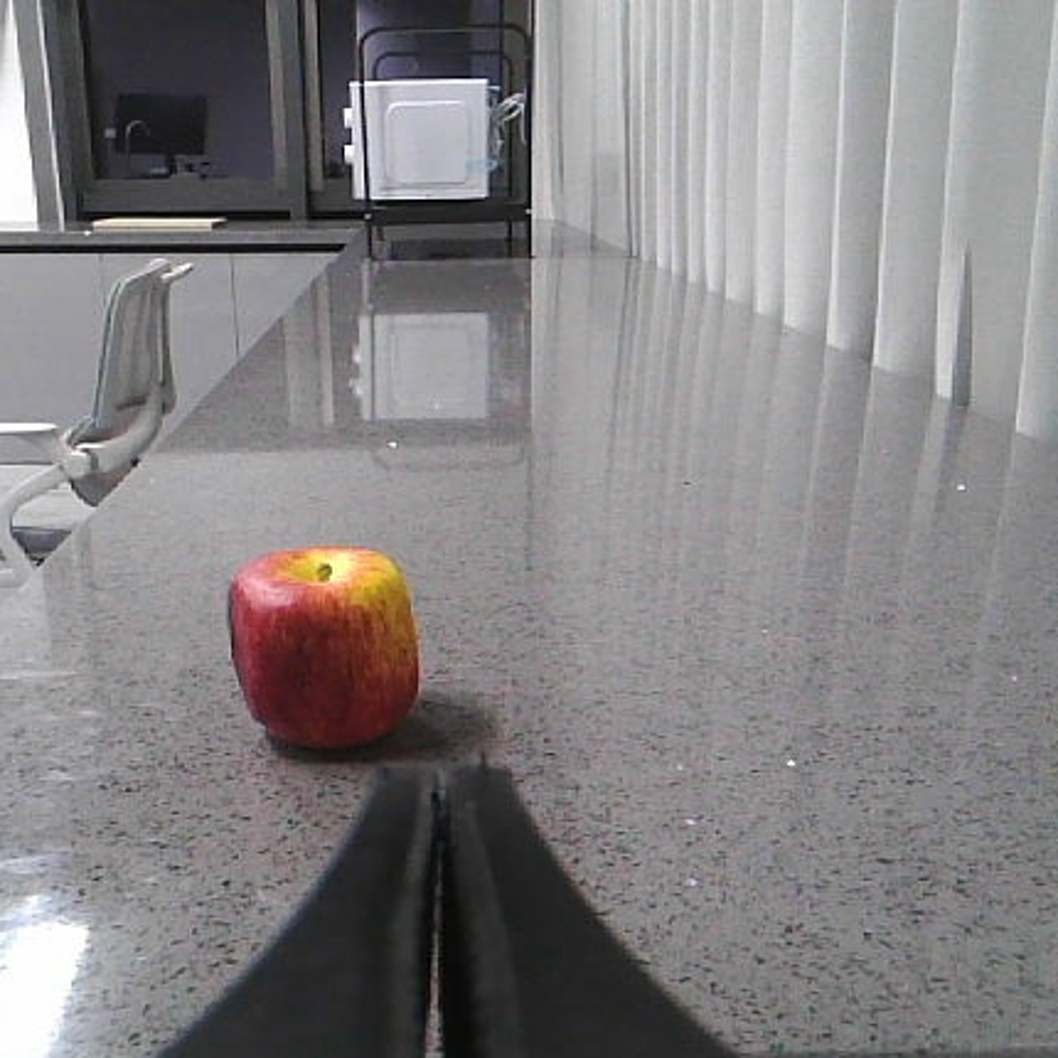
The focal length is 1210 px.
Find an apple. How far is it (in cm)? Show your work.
Position in the image: (323, 626)
Edges: (323, 547), (323, 746)
Apparent span = 746 - 547 = 199 px
Actual span ≈ 7.3 cm
Depth = focal length · actual span / apparent span = 1210 · 7.3 / 199 = 44.4 cm
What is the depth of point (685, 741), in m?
0.441
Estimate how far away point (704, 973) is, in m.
0.312
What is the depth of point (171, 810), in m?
0.395
